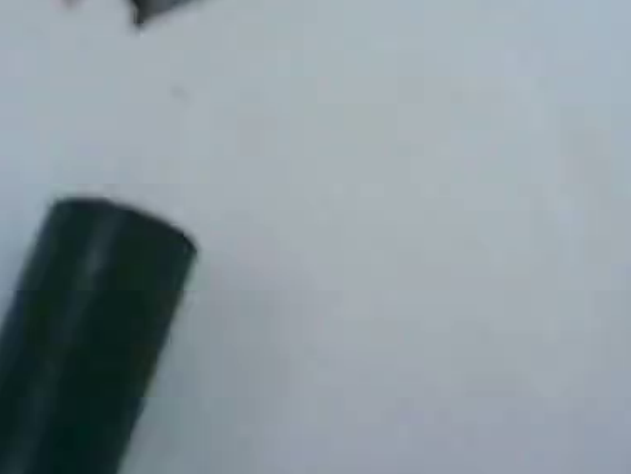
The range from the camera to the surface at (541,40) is 28.3 cm.
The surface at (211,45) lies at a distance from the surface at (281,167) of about 4.6 cm.
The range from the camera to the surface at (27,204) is 23.5 cm.
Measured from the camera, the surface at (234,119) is 25.2 cm away.
